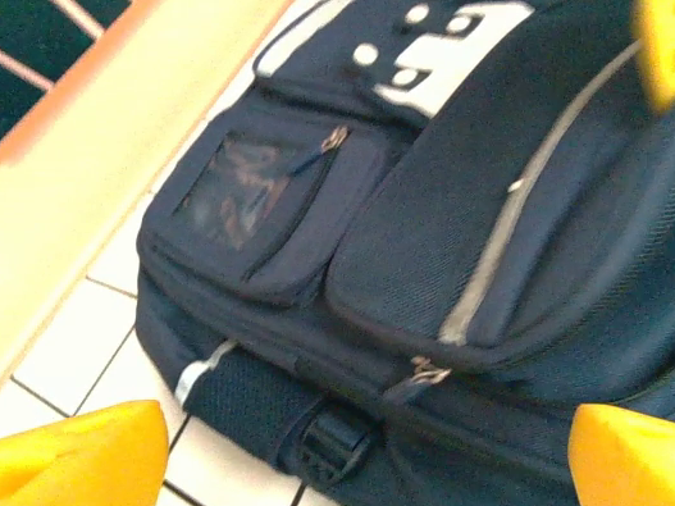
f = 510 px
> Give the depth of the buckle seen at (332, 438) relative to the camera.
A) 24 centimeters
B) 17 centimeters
A)
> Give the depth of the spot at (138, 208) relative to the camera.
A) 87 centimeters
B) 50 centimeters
B)
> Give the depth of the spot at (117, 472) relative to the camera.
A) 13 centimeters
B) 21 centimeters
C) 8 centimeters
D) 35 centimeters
C)
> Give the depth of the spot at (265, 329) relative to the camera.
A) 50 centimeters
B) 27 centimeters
B)
